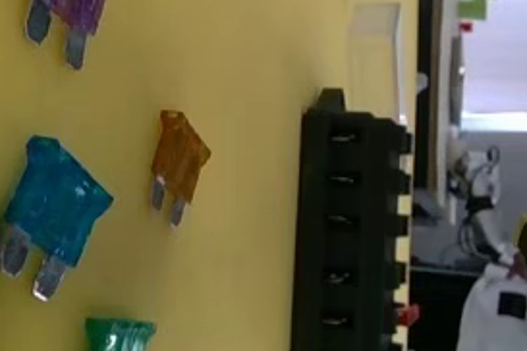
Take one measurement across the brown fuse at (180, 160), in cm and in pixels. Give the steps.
Actual size ≈ 2.1 cm
Edges: (170, 223), (187, 121)
Size in the image = √((187 − 170)² + (223 − 121)²) = 103 px
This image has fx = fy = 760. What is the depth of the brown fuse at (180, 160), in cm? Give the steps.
Distance = focal length × actual size ÷ size in the image = 760 × 2.1 ÷ 103 = 15.5 cm
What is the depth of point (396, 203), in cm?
26.0
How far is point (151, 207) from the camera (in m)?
0.15
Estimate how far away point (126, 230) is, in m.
0.14
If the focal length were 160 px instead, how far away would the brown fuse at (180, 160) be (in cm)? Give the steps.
Distance = focal length × actual size ÷ size in the image = 160 × 2.1 ÷ 103 = 3.3 cm
